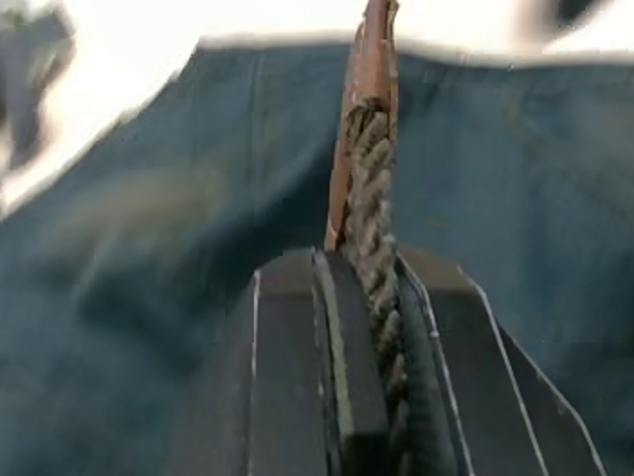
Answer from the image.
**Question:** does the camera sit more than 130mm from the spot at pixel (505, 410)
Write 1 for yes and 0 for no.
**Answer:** 0

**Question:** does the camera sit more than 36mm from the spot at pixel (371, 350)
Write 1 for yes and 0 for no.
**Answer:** 1

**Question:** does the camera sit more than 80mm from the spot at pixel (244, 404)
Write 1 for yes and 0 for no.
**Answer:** 0

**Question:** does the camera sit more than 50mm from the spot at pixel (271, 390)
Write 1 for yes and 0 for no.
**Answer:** 1

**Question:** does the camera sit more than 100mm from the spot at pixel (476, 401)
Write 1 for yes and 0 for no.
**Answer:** 0

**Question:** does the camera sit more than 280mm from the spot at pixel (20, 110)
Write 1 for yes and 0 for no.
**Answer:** 1

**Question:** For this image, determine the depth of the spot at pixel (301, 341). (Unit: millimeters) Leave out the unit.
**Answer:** 65

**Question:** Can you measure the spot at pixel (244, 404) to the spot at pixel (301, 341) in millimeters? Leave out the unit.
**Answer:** 8

